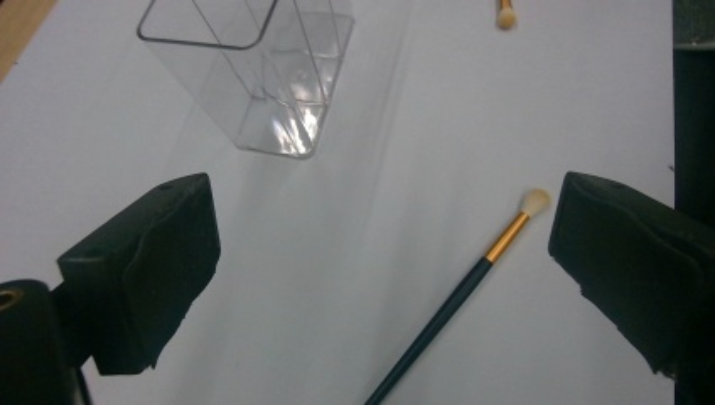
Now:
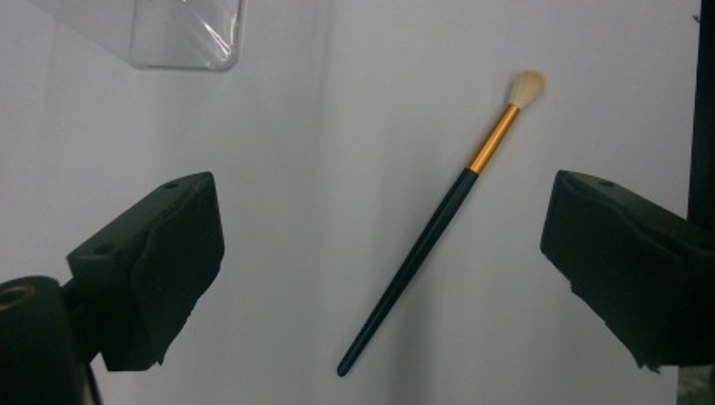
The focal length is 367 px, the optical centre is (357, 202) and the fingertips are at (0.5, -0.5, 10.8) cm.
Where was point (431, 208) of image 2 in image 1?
[451, 286]
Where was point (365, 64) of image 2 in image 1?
[410, 168]
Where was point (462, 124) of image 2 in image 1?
[482, 222]
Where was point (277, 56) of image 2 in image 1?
[344, 153]
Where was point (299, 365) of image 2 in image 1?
out of view
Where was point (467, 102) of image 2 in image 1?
[487, 206]
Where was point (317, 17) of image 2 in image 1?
[379, 130]
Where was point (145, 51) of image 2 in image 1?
[248, 137]
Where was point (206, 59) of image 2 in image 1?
[291, 149]
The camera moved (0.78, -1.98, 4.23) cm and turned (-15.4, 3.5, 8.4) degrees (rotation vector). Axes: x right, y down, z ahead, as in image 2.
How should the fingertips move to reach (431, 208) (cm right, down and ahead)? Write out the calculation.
Match in image 1: (451, 286)
Lens distortion: small
With the camera's turn undone = (451, 286) rotated by (15.4, -3.5, -8.4) degrees = (430, 173)
Parallax in y = 173 - 208 = -35 px
Pixels from centre = 173 - 202 = -29 px
Depth = (focal length * move down - pixels from centre * move ahead) / parallax = (367 * (-1.98) - (-29) * 4.23) / (-35) = (-726.66 - (-122.67)) / (-35) = -603.99 / (-35) = 17.3 cm
Right of the camera = (x - centre x) * depth / focal length = (431 - 357) * 17.3 / 367 = 3.5 cm
Down from the camera = (y - centre y) * depth / focal length = (208 - 202) * 17.3 / 367 = 0.3 cm
Offset = (right, down, depth) - fingertips = (3.5, 0.3, 17.3) - (0.5, -0.5, 10.8) = (3.0, 0.8, 6.5) cm
If I closed now, would that point be between the fingertips? no
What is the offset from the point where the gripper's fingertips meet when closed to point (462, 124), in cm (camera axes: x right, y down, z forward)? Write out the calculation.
Match in image 1: (482, 222)
Lens distortion: small
With the camera's turn undone = (482, 222) rotated by (15.4, -3.5, -8.4) degrees = (455, 106)
Parallax in y = 106 - 124 = -18 px
Pixels from centre = 106 - 202 = -96 px
Depth = (focal length * move down - pixels from centre * move ahead) / parallax = (367 * (-1.98) - (-96) * 4.23) / (-18) = (-726.66 - (-406.08)) / (-18) = -320.58 / (-18) = 17.8 cm
Right of the camera = (x - centre x) * depth / focal length = (462 - 357) * 17.8 / 367 = 5.1 cm
Down from the camera = (y - centre y) * depth / focal length = (124 - 202) * 17.8 / 367 = -3.8 cm
Offset = (right, down, depth) - fingertips = (5.1, -3.8, 17.8) - (0.5, -0.5, 10.8) = (4.6, -3.3, 7.0) cm
If I closed now, would that point be between the fingertips? no
